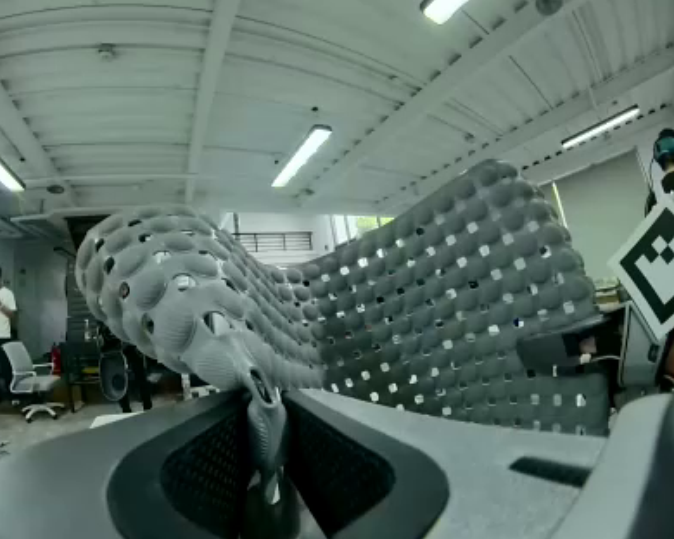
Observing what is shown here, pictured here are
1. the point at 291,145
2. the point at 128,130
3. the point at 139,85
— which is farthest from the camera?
the point at 291,145

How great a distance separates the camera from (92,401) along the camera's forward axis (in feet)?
7.196

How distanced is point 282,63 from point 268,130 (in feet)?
2.823

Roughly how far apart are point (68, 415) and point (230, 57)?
12.910 ft

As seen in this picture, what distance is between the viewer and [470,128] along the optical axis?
3.037 metres

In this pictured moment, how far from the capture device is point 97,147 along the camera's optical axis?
1.774m

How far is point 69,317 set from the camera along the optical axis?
7.740ft

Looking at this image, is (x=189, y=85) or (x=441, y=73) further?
(x=441, y=73)

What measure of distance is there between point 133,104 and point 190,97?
1.630ft

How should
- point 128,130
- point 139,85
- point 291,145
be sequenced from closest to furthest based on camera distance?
point 139,85 → point 128,130 → point 291,145

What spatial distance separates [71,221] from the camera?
266.3 cm

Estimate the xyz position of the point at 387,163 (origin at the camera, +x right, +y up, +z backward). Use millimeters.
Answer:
(779, 1532, -3734)

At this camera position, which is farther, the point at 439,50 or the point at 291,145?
the point at 291,145

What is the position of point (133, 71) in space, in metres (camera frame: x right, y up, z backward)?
(-1.349, 1.452, -1.214)

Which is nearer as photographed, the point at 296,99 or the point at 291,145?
the point at 296,99

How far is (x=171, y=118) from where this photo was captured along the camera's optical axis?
1.828 meters

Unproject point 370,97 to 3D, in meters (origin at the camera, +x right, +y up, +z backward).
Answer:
(0.379, 1.597, -2.242)

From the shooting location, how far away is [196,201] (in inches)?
133.63

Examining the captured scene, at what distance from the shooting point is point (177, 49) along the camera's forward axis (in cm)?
121.0

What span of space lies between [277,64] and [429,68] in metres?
1.293

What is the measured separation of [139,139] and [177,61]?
3.452ft

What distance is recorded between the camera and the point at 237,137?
7.879 feet

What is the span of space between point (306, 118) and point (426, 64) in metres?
1.192
